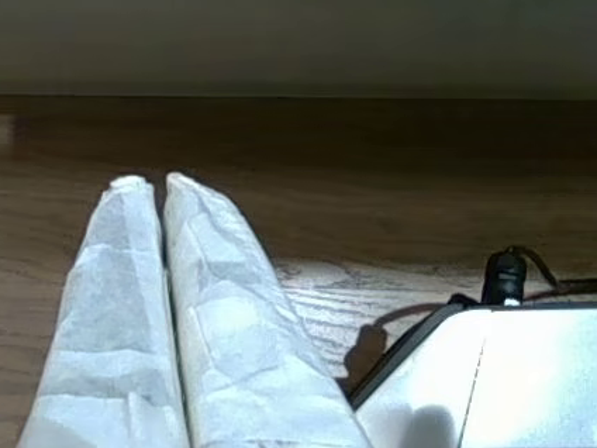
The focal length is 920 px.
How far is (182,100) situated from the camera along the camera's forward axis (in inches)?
35.57

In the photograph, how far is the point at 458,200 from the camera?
938 millimetres

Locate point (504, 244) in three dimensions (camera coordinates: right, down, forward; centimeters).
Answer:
(18.7, 2.0, 93.7)

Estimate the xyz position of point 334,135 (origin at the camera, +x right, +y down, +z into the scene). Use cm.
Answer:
(3.0, -8.5, 92.9)

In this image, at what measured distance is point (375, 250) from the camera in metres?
0.91

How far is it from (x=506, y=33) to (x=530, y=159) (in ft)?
0.73

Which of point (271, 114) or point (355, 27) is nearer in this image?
point (355, 27)

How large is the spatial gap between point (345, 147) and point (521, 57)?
184 mm

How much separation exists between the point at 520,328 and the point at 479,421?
0.07 metres

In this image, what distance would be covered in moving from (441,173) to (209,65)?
0.27 meters

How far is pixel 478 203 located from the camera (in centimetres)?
94.1

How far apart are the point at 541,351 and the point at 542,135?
0.37m

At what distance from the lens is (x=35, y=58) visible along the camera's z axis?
2.442ft

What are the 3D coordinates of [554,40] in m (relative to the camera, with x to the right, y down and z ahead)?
(0.191, -0.142, 0.785)

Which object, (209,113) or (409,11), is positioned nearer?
(409,11)

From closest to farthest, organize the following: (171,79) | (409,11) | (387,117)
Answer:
(409,11) < (171,79) < (387,117)

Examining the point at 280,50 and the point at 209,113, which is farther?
the point at 209,113

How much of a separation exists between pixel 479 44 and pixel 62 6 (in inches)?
13.10

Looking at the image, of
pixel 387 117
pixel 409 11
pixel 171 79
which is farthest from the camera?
pixel 387 117

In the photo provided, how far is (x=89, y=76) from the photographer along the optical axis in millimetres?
801

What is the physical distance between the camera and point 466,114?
961 mm

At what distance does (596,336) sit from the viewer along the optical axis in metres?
0.65

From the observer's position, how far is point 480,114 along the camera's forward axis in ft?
3.16
